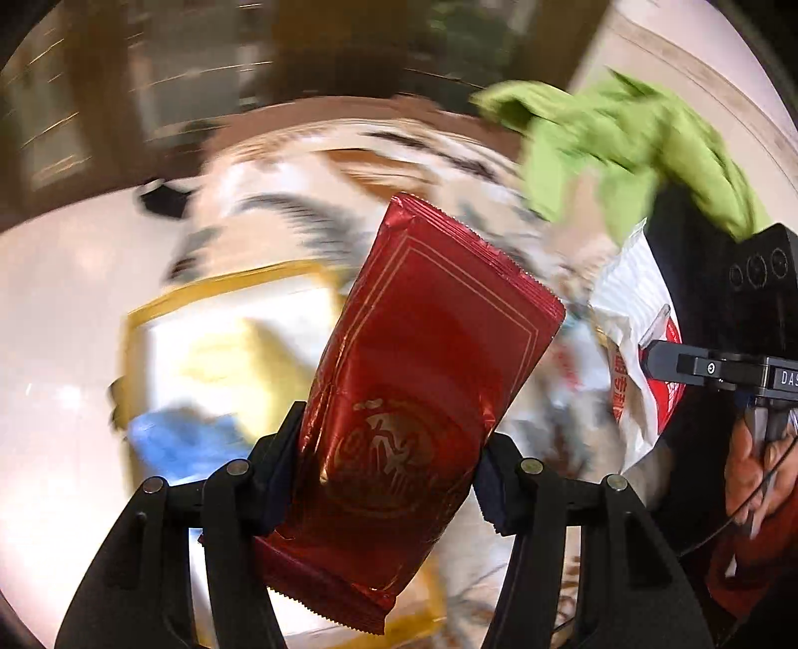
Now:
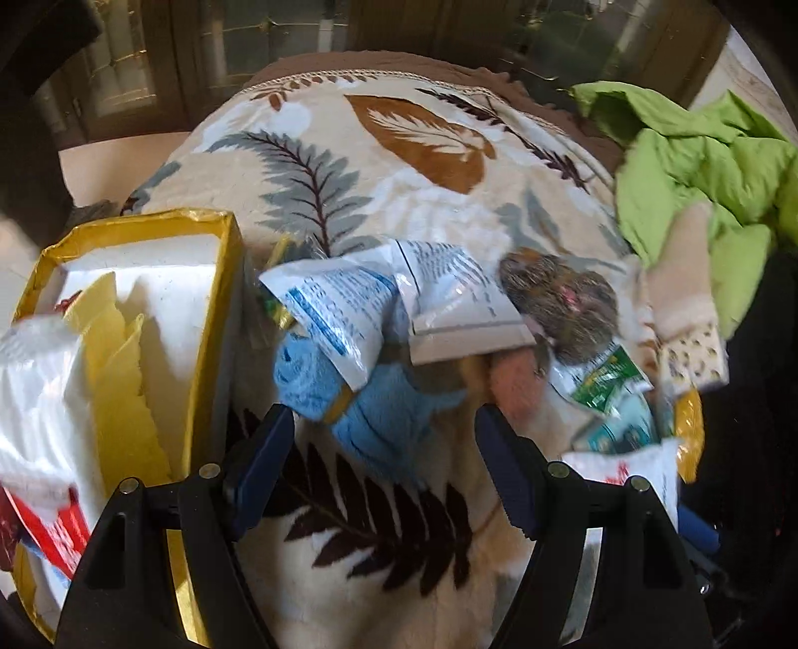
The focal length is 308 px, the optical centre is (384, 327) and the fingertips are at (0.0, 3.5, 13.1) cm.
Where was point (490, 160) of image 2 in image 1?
[431, 185]
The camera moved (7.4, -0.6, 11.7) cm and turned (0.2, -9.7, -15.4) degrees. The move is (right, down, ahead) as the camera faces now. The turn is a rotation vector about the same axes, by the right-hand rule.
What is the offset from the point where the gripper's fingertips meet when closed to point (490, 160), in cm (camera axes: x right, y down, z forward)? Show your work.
Match in image 1: (431, 185)
Lens distortion: too large to triangulate
Depth by eye ≈ 22.0 cm
Right of the camera ≈ 8.9 cm
Down from the camera ≈ -14.0 cm
Offset = (right, down, depth) - fingertips = (8.9, -14.0, 22.0) - (0.0, 3.5, 13.1) = (8.9, -17.5, 8.9) cm
Between the fingers? no
